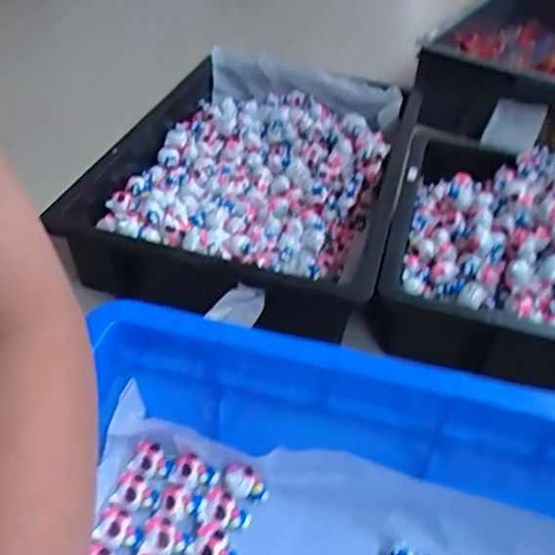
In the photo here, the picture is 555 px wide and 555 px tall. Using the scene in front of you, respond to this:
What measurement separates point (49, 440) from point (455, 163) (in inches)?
24.85

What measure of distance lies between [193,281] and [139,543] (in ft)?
0.738

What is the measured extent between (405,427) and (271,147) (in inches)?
19.68

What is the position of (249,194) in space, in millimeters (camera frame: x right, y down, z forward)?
(-32, -95, 677)

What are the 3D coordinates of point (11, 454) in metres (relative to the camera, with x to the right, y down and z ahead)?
(-0.102, 0.068, 0.224)

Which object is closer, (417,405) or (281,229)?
(417,405)

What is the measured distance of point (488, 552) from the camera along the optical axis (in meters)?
0.422

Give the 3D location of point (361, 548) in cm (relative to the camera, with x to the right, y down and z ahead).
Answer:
(5.9, 19.3, 41.7)

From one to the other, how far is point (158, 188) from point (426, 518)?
1.451 ft

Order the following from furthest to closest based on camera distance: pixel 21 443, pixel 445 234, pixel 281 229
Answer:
pixel 281 229 → pixel 445 234 → pixel 21 443

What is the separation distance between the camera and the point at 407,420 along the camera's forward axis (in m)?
0.379

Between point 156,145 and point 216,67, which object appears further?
point 216,67

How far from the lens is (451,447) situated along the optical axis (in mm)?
384

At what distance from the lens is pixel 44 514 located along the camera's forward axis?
0.226 metres

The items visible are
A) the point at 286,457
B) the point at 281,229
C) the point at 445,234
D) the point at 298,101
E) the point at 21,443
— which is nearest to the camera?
the point at 21,443

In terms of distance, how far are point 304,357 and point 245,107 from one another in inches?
20.51

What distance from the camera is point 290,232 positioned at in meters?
0.659

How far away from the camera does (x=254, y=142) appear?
77.9 cm

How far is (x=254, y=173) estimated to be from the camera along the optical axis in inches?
29.44

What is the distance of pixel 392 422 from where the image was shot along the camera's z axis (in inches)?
15.06

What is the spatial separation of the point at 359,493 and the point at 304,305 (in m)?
0.164

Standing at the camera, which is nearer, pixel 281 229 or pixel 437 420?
pixel 437 420

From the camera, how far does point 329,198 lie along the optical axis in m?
0.690
